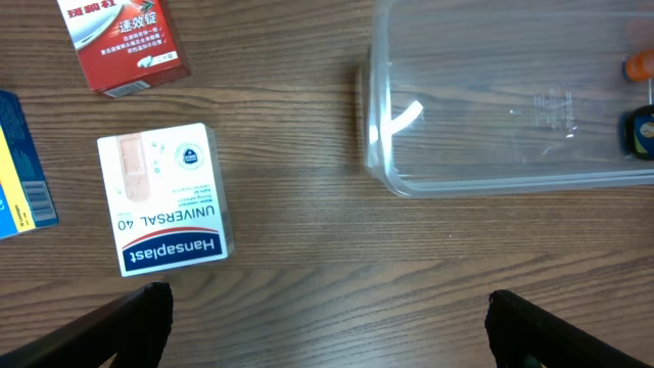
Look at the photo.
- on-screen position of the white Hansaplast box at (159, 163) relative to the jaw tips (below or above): Above
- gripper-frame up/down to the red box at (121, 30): Up: 0.07 metres
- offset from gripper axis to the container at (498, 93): Right: 0.16 metres, then up: 0.01 metres
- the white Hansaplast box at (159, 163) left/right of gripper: Left
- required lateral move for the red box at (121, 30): Left
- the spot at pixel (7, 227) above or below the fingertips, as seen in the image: Above
